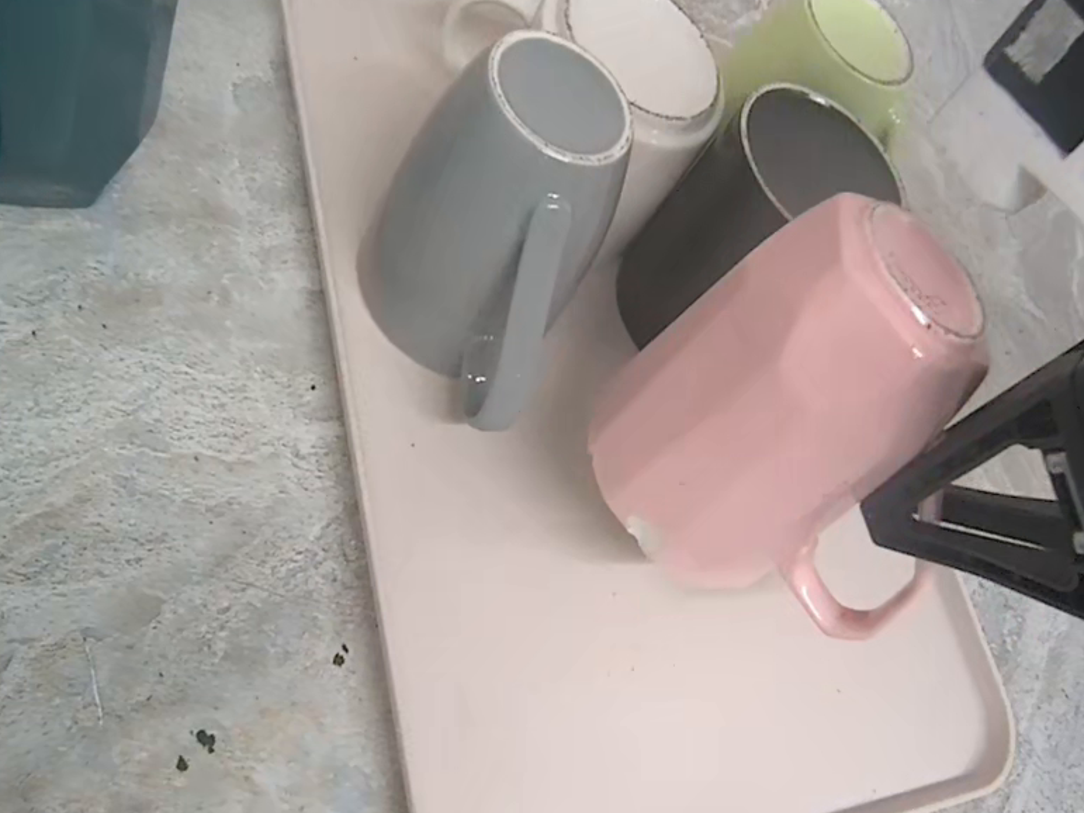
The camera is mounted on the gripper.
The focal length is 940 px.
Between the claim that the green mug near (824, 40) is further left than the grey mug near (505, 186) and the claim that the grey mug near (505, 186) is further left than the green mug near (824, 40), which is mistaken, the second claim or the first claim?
The first claim.

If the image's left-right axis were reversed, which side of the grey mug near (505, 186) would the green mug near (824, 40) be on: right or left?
Left.

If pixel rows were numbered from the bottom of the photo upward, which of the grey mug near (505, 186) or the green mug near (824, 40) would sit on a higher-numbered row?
The green mug.

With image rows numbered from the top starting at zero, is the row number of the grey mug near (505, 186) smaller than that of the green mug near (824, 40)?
No.

